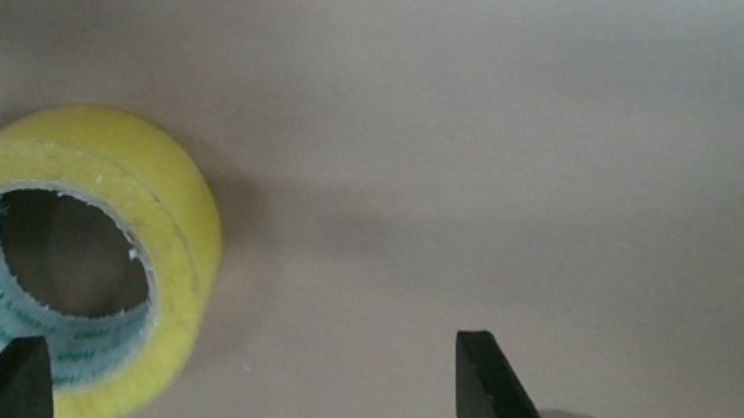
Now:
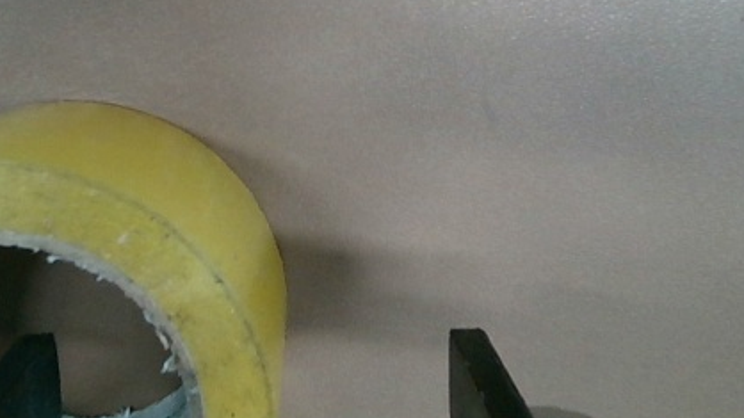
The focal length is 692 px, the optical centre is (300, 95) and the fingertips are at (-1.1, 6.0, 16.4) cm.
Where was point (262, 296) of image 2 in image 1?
[188, 211]
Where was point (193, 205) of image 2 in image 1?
[142, 160]
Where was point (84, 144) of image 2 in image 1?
[75, 128]
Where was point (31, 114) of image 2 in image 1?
[44, 112]
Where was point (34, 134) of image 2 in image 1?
[45, 122]
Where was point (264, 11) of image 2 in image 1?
[187, 37]
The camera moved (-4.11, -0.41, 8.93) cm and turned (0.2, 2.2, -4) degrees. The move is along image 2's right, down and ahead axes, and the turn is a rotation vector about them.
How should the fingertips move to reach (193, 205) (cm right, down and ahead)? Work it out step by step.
Same point in image 1: (142, 160)
Lens distortion: small
Without the rotation = (142, 160) rotated by (-0.2, -2.2, 4) degrees = (109, 151)
Disparity in x = 109 − 193 = -84 px
Pixels from centre = 109 − 300 = -191 px
Depth = (focal length × move right − pixels from centre × move ahead) / disparity = (692 × (-4.11) − (-191) × 8.93) / (-84) = (-2844.12 − (-1705.63)) / (-84) = -1138.49 / (-84) = 13.6 cm
Right of the camera = (x − centre x) × depth / focal length = (193 − 300) × 13.6 / 692 = -2.1 cm
Down from the camera = (y − centre y) × depth / focal length = (205 − 95) × 13.6 / 692 = 2.2 cm
Offset = (right, down, depth) − fingertips = (-2.1, 2.2, 13.6) − (-1.1, 6.0, 16.4) = (-1.0, -3.8, -2.8) cm
If I closed now, would that point be between the fingertips? no
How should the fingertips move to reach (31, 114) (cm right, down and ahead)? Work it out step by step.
Same point in image 1: (44, 112)
Lens distortion: small
Without the rotation = (44, 112) rotated by (-0.2, -2.2, 4) degrees = (13, 96)
Disparity in x = 13 − 31 = -18 px
Pixels from centre = 13 − 300 = -287 px
Depth = (focal length × move right − pixels from centre × move ahead) / disparity = (692 × (-4.11) − (-287) × 8.93) / (-18) = (-2844.12 − (-2562.91)) / (-18) = -281.21 / (-18) = 15.6 cm
Right of the camera = (x − centre x) × depth / focal length = (31 − 300) × 15.6 / 692 = -6.1 cm
Down from the camera = (y − centre y) × depth / focal length = (114 − 95) × 15.6 / 692 = 0.4 cm
Offset = (right, down, depth) − fingertips = (-6.1, 0.4, 15.6) − (-1.1, 6.0, 16.4) = (-5.0, -5.6, -0.8) cm
If I closed now, would that point be between the fingertips? no
